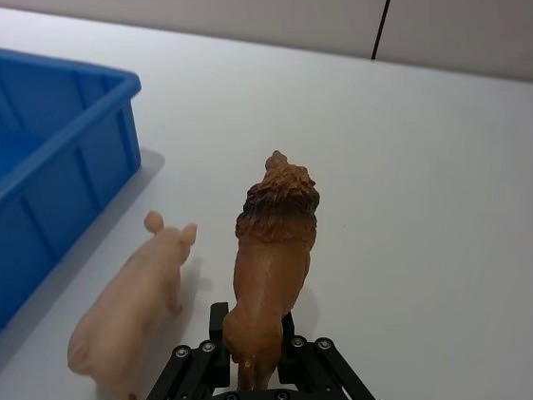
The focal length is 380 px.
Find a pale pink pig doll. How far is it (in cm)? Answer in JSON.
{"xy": [131, 312], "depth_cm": 15.6}
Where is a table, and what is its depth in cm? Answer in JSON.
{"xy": [430, 180], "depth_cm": 29.5}
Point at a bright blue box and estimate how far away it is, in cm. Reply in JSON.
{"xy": [32, 207], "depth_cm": 19.5}
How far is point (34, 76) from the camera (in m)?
0.281
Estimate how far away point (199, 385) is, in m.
0.128
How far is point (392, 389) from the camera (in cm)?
18.1
